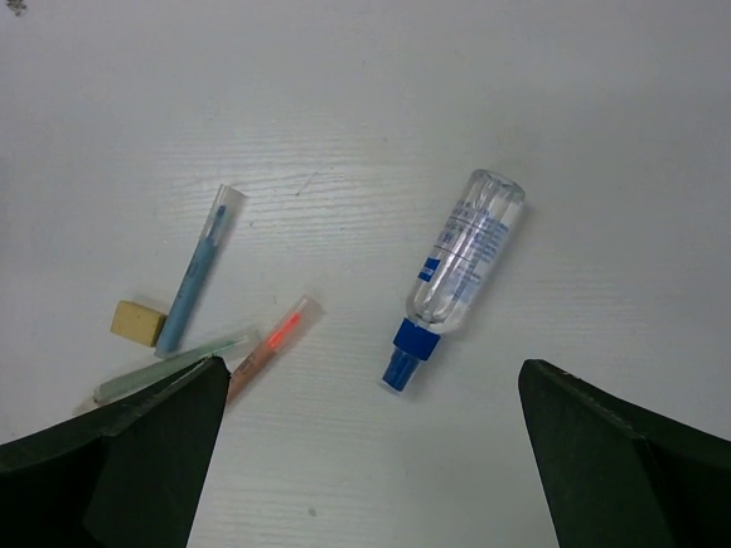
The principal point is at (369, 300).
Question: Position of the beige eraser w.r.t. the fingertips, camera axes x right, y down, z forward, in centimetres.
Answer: (-14.9, -0.6, 17.0)

